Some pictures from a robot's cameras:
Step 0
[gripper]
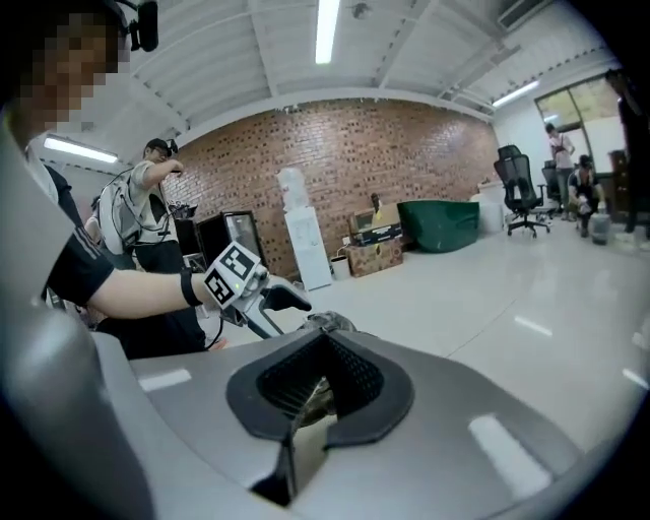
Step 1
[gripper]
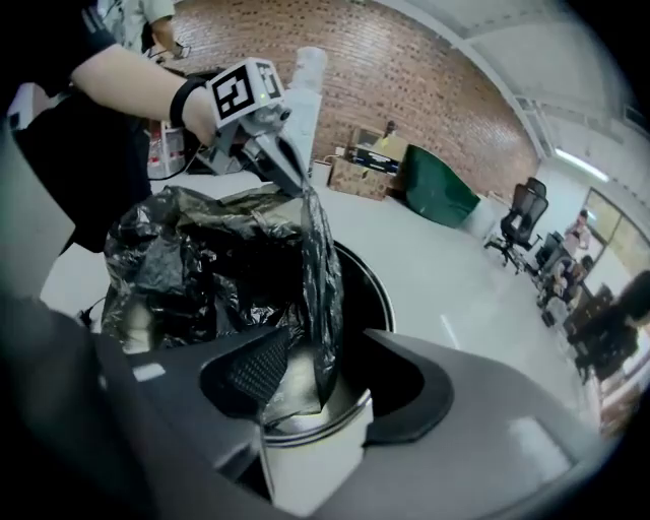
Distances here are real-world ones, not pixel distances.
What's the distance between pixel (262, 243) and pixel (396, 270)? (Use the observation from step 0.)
Close to 5.4 feet.
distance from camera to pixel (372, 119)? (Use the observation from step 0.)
Close to 5.8 feet.
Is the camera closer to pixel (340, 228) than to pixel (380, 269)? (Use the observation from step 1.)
No
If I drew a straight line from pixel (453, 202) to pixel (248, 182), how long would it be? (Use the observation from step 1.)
Estimated: 7.1 feet.
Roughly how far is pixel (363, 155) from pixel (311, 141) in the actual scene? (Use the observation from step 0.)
Looks like 2.4 feet.
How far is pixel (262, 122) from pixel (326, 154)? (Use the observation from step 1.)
They're about 5.9 feet apart.
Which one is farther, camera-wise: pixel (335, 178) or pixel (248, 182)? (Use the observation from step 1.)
Probably pixel (335, 178).
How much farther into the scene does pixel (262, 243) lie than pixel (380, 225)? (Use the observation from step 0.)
Just about 0.8 feet.
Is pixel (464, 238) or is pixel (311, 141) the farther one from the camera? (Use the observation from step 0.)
It would be pixel (311, 141).
